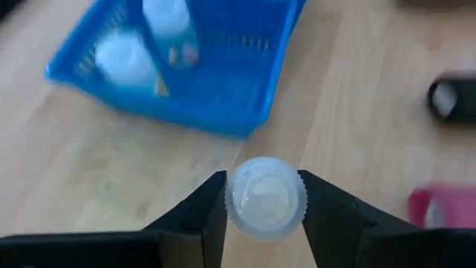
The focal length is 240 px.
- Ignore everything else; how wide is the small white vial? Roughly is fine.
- 3 cm
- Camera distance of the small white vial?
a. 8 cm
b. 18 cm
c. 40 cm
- a.
